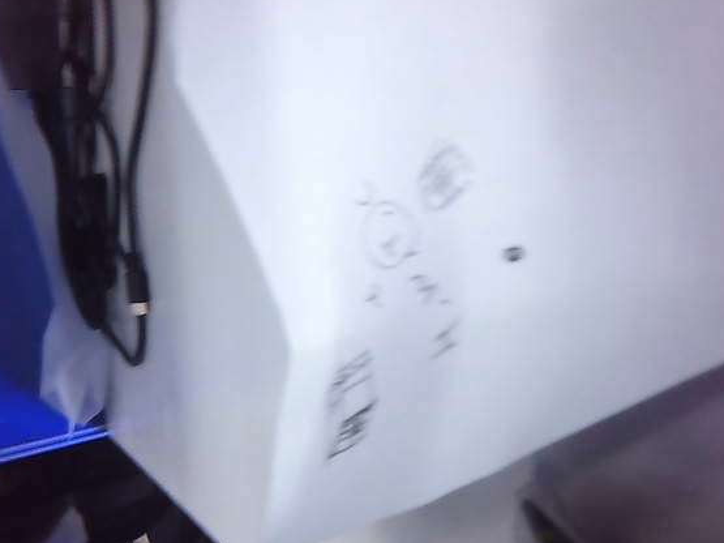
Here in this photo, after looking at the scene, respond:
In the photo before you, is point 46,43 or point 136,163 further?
point 46,43

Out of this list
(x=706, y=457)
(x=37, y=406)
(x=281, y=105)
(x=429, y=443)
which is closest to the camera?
(x=706, y=457)

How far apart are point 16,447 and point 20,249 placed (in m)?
0.15

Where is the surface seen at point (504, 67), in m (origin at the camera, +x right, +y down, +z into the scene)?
(0.023, -0.033, 0.097)

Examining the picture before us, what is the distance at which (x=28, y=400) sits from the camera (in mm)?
441

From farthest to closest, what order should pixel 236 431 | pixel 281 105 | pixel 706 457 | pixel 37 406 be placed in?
pixel 37 406
pixel 236 431
pixel 281 105
pixel 706 457

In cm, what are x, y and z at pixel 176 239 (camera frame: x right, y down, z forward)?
(-8.2, -1.4, 26.3)

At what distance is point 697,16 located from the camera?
7.2cm

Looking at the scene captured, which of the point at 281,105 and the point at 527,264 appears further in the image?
the point at 281,105

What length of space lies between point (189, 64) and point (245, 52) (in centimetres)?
5.2

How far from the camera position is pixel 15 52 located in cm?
36.8

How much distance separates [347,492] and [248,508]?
0.285 ft

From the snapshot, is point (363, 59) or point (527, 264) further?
point (363, 59)

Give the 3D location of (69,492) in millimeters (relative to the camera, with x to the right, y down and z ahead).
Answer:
(-681, 515, 1375)

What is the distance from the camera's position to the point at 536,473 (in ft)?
0.34

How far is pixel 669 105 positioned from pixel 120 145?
12.26 inches

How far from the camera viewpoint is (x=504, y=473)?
10.9cm

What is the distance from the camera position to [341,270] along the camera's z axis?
148 millimetres

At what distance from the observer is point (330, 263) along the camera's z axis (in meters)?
0.15

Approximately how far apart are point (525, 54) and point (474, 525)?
3.45 inches

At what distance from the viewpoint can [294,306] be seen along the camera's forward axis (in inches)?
6.81

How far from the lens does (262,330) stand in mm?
195

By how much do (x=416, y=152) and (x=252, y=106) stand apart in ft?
0.26
